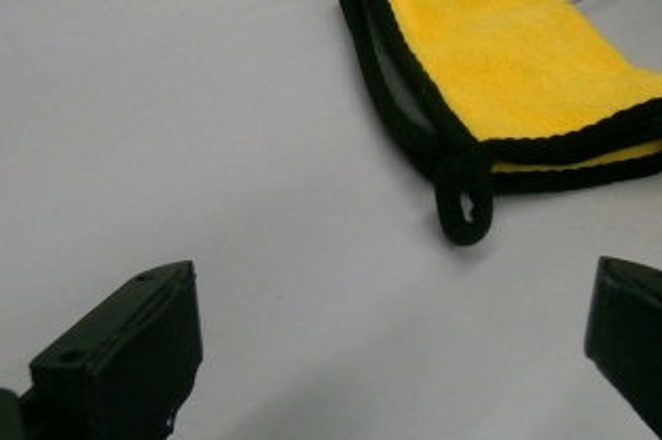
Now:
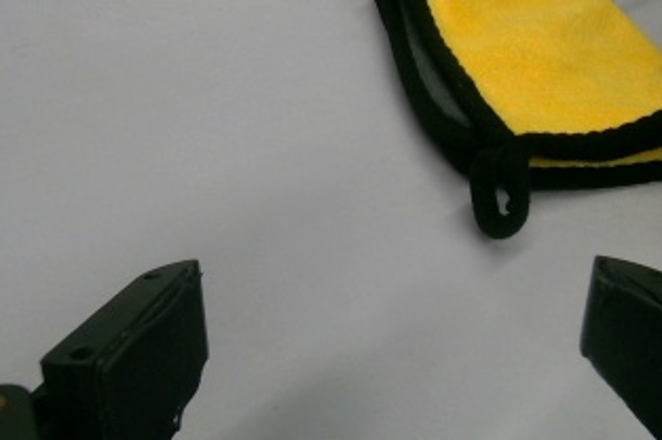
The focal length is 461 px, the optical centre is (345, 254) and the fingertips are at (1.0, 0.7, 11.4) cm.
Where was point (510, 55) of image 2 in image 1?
[473, 60]
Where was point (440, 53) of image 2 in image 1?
[405, 59]
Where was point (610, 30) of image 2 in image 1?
[571, 33]
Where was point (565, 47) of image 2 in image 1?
[528, 51]
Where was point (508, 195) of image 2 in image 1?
[472, 202]
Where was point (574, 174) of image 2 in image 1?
[537, 178]
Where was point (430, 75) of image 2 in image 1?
[395, 81]
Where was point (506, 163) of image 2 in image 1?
[469, 170]
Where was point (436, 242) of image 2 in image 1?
[405, 248]
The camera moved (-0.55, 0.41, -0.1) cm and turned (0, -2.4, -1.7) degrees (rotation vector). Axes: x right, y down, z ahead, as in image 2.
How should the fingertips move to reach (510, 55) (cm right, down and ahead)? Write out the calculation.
Match in image 1: (473, 60)
Lens distortion: small
Without the rotation = (473, 60) rotated by (0, 2.4, 1.7) degrees = (500, 62)
Disparity in x = 500 - 510 = -10 px
Pixels from centre = 500 - 345 = 155 px
Depth = (focal length * move right - pixels from centre * move ahead) / disparity = (461 * (-0.55) - 155 * (-0.1)) / (-10) = (-253.55 - (-15.5)) / (-10) = -238.05 / (-10) = 23.8 cm
Right of the camera = (x - centre x) * depth / focal length = (510 - 345) * 23.8 / 461 = 8.5 cm
Down from the camera = (y - centre y) * depth / focal length = (55 - 254) * 23.8 / 461 = -10.3 cm
From the fingertips = (right, down, depth) - fingertips = (8.5, -10.3, 23.8) - (1.0, 0.7, 11.4) = (7.5, -11.0, 12.4) cm
Between the fingers? no
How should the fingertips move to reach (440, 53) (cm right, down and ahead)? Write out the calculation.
Match in image 1: (405, 59)
Lens distortion: small
Without the rotation = (405, 59) rotated by (0, 2.4, 1.7) degrees = (431, 60)
Disparity in x = 431 - 440 = -9 px, too small to triangulate
Estimated depth: about 22.7 cm
Right of the camera = (x - centre x) * depth / focal length = (440 - 345) * 22.7 / 461 = 4.7 cm
Down from the camera = (y - centre y) * depth / focal length = (53 - 254) * 22.7 / 461 = -9.9 cm
From the fingertips = (right, down, depth) - fingertips = (4.7, -9.9, 22.7) - (1.0, 0.7, 11.4) = (3.7, -10.6, 11.3) cm
Between the fingers? no
